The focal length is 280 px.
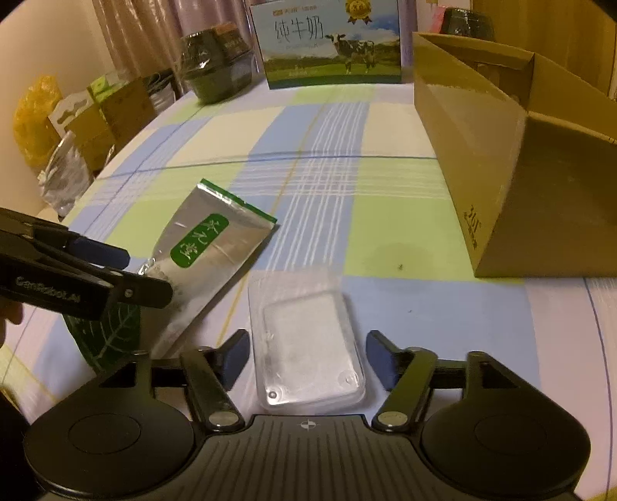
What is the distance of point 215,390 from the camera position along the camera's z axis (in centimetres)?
7.0

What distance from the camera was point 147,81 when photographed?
3.866 ft

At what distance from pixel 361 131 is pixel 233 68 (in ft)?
1.169

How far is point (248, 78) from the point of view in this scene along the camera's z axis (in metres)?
0.568

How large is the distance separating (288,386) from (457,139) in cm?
22.8

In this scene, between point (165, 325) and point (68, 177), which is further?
point (68, 177)

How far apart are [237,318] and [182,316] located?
0.136 ft

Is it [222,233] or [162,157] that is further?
[162,157]

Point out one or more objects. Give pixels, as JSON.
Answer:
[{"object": "clear plastic case", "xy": [308, 342]}]

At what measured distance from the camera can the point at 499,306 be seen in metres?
0.172

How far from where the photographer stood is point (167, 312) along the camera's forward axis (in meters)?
0.195

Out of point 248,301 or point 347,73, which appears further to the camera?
point 347,73

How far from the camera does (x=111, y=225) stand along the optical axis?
317 millimetres

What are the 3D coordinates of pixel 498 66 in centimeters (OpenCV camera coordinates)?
(28.8, -30.2, 28.2)

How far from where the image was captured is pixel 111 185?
39.4 cm

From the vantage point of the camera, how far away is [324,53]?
43.9 cm

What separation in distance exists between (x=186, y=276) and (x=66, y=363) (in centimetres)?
16.5

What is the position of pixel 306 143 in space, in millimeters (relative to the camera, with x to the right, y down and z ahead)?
(-1, -160, 349)
